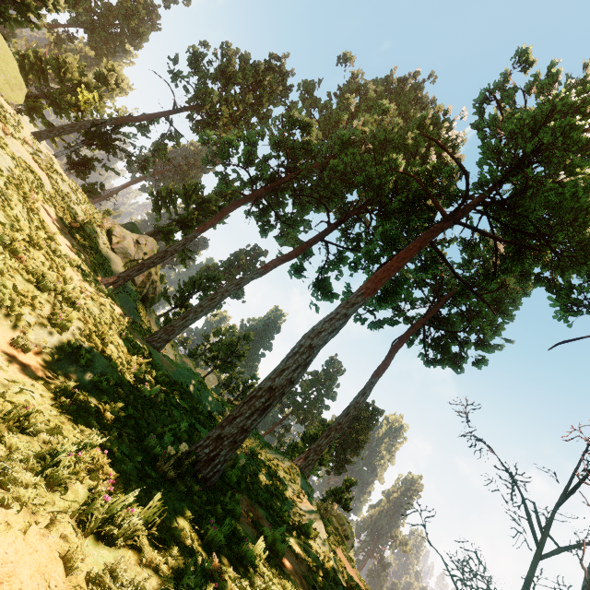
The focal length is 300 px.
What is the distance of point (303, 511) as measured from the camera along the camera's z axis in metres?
11.8

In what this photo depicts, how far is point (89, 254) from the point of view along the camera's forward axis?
632 inches

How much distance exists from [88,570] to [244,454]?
30.9ft

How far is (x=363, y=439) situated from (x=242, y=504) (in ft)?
157

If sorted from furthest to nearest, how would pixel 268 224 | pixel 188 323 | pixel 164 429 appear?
pixel 268 224 → pixel 188 323 → pixel 164 429

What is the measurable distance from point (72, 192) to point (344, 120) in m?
29.8

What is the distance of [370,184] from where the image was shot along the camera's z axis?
18.2 metres

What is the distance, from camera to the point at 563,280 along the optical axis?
12.3 metres

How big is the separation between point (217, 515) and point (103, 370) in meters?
5.06

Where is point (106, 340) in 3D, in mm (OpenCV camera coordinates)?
(-5866, 1420, 9180)

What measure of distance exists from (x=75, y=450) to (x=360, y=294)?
28.9 ft

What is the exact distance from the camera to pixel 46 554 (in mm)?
3053

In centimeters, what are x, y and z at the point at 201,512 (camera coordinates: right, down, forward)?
(-189, 439, 596)

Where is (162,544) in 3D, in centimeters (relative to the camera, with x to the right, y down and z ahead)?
(-192, 363, 429)

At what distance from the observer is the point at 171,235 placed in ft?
87.9

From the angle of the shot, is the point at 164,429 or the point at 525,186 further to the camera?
the point at 525,186

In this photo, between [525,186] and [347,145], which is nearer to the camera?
[525,186]

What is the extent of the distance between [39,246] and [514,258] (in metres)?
19.5

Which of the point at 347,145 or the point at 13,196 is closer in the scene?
the point at 13,196

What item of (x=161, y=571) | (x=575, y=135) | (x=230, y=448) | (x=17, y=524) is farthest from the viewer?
(x=575, y=135)

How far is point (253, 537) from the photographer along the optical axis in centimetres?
654

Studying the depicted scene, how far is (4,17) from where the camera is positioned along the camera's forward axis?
22703 mm

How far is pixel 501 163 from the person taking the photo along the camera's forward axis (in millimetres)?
14305
